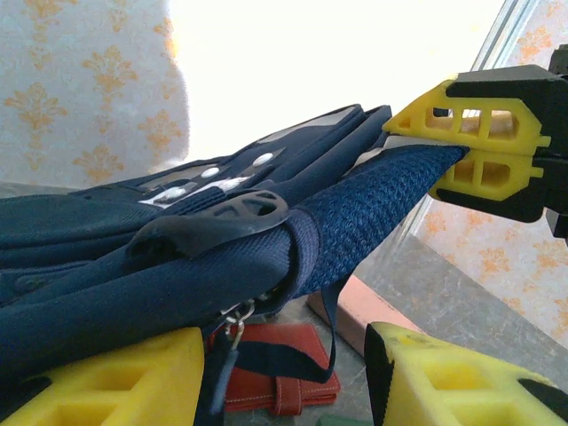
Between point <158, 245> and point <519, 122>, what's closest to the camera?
point <158, 245>
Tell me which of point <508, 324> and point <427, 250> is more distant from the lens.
point <427, 250>
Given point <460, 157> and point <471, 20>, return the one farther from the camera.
point <471, 20>
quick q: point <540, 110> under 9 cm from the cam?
nope
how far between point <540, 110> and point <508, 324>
51.1 cm
